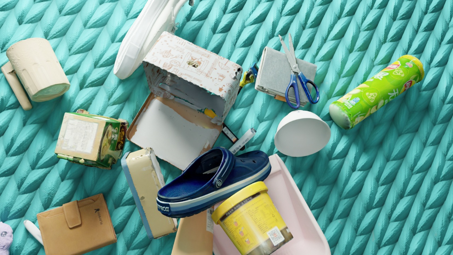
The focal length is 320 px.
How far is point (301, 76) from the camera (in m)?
0.71
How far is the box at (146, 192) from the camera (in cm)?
63.8
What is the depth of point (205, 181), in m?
0.57
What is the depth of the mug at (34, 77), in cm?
66.9
